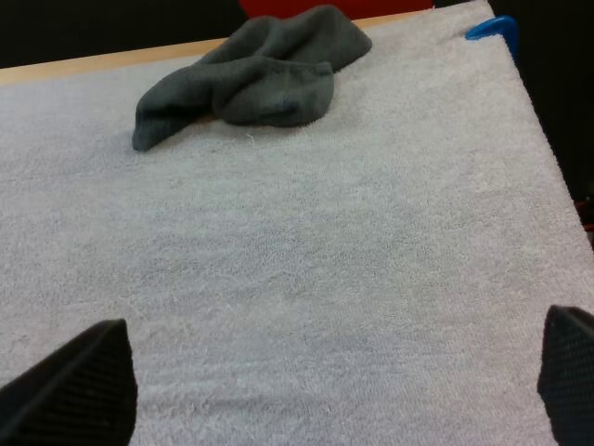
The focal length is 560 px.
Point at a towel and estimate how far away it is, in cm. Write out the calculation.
Pixel: (266, 76)
Opposite edges: (142, 96), (362, 55)
Size in pixels = √((362 - 142)² + (96 - 55)²) = 224 px
Physical size ≈ 23.7 cm
Depth = focal length × physical size / size in pixels = 560 × 23.7 / 224 = 59.2 cm
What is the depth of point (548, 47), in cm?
84.1
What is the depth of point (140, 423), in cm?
34.6
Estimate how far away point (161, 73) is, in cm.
66.7
